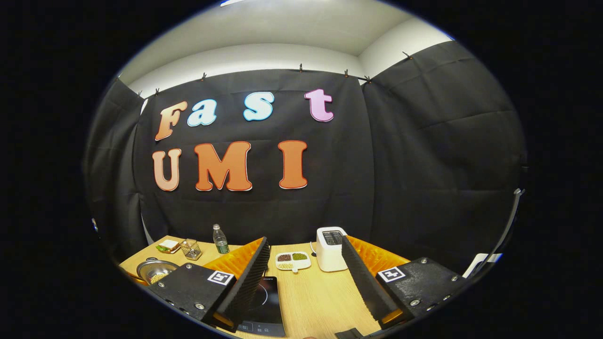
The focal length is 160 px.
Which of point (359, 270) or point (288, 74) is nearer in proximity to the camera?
point (359, 270)

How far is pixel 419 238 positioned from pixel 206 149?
1462 millimetres

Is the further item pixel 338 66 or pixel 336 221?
pixel 338 66

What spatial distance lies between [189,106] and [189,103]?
3.0 cm

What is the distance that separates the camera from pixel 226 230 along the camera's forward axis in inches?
31.38

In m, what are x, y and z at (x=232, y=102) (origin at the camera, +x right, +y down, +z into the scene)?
(-0.480, -0.555, 0.850)

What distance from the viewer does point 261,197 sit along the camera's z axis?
0.86 metres

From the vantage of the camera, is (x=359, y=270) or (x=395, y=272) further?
(x=359, y=270)

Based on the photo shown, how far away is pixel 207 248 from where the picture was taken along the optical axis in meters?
0.68

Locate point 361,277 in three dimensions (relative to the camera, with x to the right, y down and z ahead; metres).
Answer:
(0.041, 0.082, 0.074)

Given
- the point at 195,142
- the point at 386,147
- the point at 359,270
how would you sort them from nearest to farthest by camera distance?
the point at 359,270
the point at 195,142
the point at 386,147

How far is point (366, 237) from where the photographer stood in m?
1.00

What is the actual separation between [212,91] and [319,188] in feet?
3.65

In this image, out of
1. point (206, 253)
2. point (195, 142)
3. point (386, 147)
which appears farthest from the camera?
point (386, 147)

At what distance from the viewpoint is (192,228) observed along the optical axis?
2.424ft

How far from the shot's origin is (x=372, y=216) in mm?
1012

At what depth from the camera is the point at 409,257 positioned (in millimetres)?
631

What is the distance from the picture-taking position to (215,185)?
0.80m

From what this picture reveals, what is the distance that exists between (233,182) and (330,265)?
0.71m

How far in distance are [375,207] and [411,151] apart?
1.738 feet

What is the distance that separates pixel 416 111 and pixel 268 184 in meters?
1.09

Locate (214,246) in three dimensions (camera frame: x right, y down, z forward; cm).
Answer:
(-55.2, 52.1, 72.5)

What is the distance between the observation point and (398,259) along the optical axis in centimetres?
7.4
